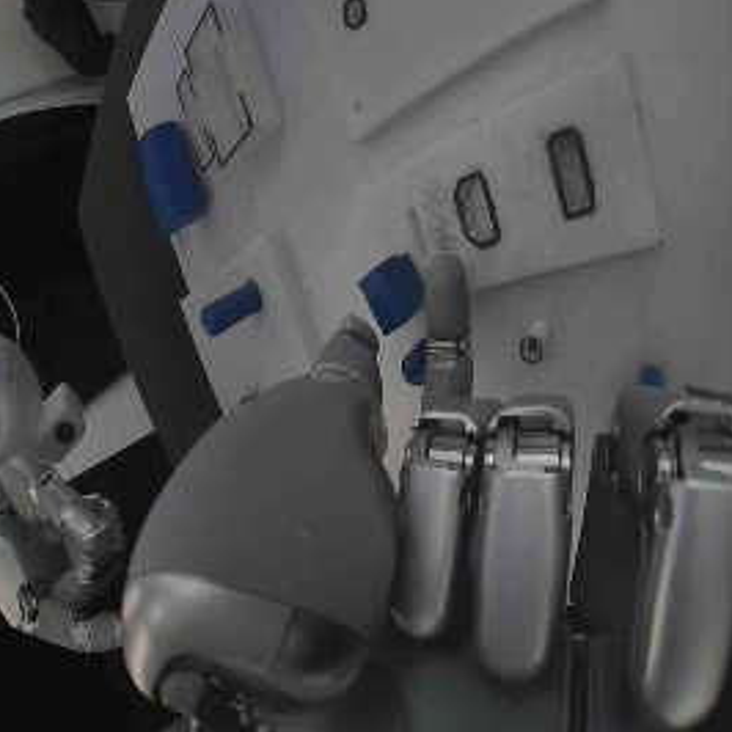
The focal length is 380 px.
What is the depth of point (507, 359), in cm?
16.0
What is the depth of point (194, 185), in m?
0.240
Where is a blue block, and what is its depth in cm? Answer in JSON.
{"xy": [169, 174], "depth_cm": 22.6}
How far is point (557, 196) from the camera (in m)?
0.116
